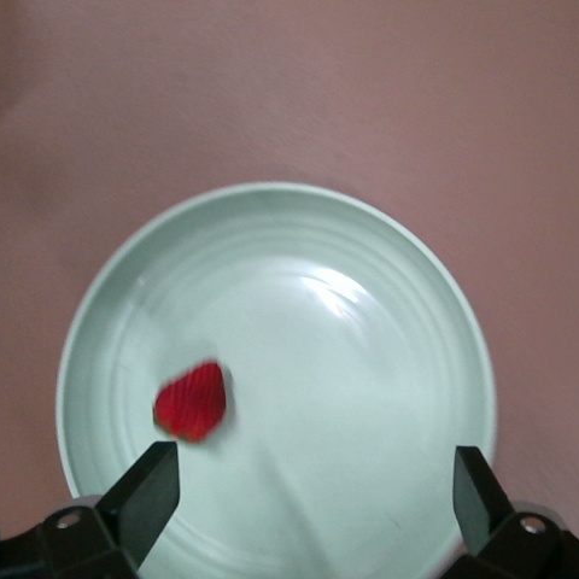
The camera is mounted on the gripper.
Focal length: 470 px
Q1. The pale green plate at (439,314): nearer than 200 millimeters to the end effector's fingertips?
A1. Yep

